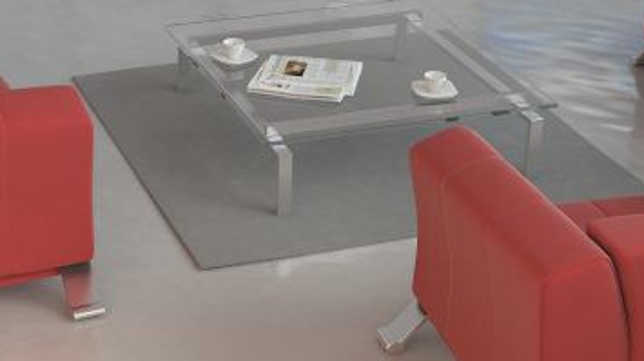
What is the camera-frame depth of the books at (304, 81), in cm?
581.3
